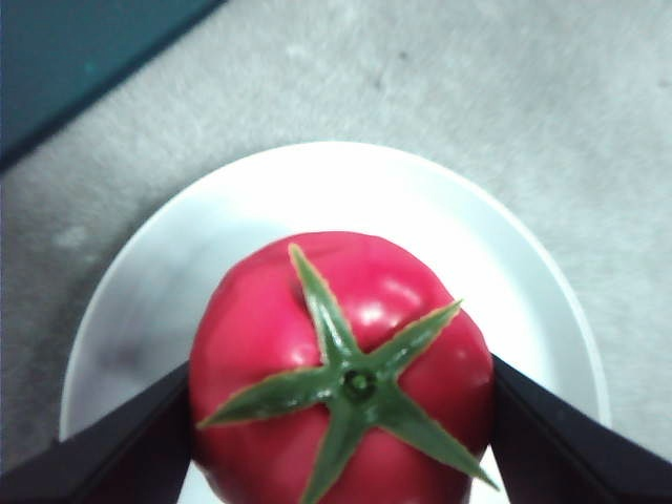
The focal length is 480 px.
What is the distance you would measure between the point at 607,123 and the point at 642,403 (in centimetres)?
14.8

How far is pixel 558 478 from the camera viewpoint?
0.08 meters

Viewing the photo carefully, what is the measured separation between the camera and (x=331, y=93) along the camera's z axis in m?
0.22

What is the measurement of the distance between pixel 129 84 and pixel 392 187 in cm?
11.7

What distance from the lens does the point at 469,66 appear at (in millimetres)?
251

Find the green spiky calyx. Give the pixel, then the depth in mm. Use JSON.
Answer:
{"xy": [347, 366], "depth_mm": 101}

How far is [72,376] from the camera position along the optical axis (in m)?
0.14

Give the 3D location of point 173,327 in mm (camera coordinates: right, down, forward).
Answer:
(-60, 26, 168)

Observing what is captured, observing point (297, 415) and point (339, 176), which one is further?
point (339, 176)

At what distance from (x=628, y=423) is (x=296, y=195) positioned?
0.569 ft

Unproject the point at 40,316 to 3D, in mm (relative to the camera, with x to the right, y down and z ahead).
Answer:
(-103, 22, 163)

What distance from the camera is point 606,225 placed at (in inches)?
9.46

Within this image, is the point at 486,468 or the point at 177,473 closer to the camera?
the point at 177,473

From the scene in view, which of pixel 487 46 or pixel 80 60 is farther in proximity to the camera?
pixel 487 46

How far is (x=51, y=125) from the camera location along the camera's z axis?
0.18m

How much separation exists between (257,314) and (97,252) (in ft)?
0.33

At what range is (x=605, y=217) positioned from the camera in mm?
242

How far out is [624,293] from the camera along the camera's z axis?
0.753ft
